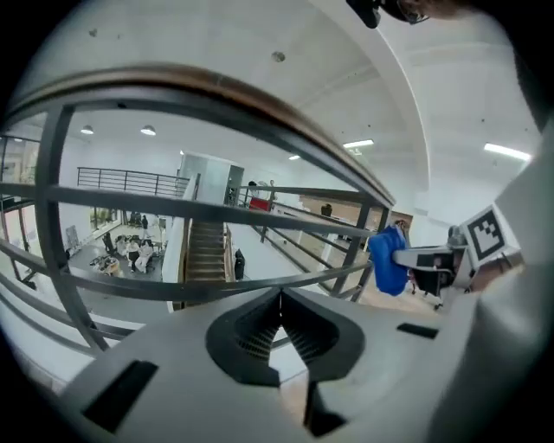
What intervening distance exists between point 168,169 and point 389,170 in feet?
28.29

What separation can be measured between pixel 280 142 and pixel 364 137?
4530mm

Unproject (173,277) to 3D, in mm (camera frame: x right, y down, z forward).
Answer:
(-2258, 1172, 2221)

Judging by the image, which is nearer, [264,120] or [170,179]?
[264,120]

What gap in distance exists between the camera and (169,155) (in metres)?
4.29

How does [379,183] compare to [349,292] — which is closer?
[379,183]

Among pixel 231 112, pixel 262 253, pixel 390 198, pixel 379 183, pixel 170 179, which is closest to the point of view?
pixel 231 112

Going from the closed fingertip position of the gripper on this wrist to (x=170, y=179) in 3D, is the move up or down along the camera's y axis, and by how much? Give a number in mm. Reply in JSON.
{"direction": "up", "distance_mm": 1935}

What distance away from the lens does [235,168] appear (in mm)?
7274

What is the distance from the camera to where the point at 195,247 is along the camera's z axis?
3.93m

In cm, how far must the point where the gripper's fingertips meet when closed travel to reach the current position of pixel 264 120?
25.8

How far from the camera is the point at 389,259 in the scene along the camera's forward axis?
19.1 cm

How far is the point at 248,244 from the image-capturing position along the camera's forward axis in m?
2.34

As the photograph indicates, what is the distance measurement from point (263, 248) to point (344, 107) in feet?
12.17

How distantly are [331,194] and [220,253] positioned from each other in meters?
4.31

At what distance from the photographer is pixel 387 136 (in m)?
2.56

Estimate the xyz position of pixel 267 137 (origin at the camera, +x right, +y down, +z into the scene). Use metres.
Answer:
(-0.025, -0.176, 0.239)

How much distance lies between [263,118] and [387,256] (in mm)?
336

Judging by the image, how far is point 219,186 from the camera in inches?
274.43

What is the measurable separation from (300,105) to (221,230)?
4.96m

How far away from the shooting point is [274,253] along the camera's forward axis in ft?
5.97

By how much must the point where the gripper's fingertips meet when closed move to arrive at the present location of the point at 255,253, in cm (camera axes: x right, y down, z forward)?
(-38.1, 44.7, 192.0)

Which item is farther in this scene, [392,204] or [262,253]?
[262,253]

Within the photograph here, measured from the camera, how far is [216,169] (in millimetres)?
6712

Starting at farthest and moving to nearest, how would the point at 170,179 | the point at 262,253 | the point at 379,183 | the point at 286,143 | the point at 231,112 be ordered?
the point at 170,179, the point at 262,253, the point at 379,183, the point at 286,143, the point at 231,112

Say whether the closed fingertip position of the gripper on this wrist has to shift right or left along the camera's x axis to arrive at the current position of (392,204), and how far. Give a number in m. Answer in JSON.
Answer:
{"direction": "right", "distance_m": 0.678}

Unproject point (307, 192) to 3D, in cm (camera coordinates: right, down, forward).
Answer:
(28.8, -30.6, 128.6)
